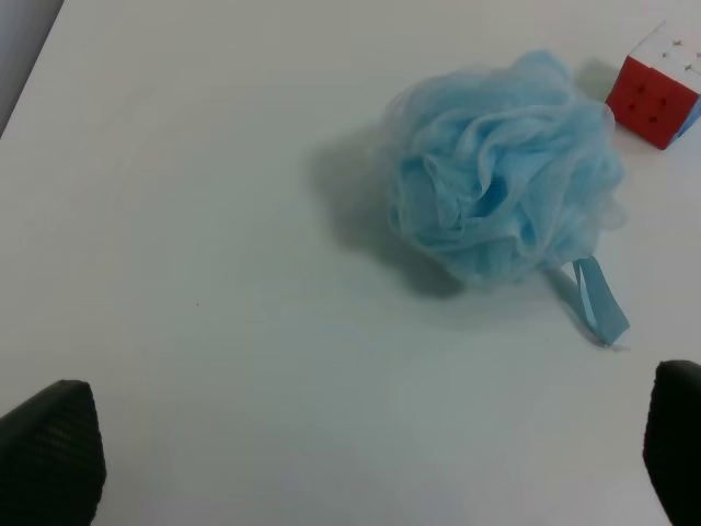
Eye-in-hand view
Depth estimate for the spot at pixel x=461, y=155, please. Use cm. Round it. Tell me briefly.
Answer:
The spot at pixel x=461, y=155 sits 35 centimeters from the camera.
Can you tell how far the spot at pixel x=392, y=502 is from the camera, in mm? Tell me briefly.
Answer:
The depth of the spot at pixel x=392, y=502 is 347 millimeters.
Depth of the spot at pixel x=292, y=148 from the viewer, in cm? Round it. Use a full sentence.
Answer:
Along the camera's viewing axis, the spot at pixel x=292, y=148 is 48 centimeters out.
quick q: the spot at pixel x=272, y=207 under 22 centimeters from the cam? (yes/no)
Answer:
No.
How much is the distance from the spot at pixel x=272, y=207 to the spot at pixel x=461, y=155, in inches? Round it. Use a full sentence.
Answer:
Measured point to point, the spot at pixel x=272, y=207 and the spot at pixel x=461, y=155 are 6 inches apart.
